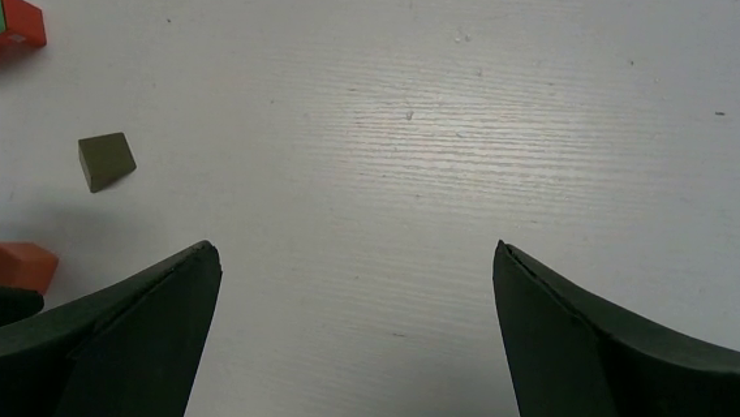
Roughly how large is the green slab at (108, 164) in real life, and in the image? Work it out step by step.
Real span ≈ 3.2 cm
Edges: (99, 136), (114, 182)
Apparent span = sqrt((114 - 99)^2 + (182 - 136)^2) = 48 px
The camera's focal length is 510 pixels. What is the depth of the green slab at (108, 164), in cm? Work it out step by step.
Depth = focal length * real span / apparent span = 510 * 3.2 / 48 = 34.0 cm
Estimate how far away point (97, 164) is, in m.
0.336
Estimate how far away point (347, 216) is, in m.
0.308
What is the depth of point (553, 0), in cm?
29.0
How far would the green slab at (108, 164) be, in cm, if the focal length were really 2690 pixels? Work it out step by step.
Depth = focal length * real span / apparent span = 2690 * 3.2 / 48 = 179.3 cm
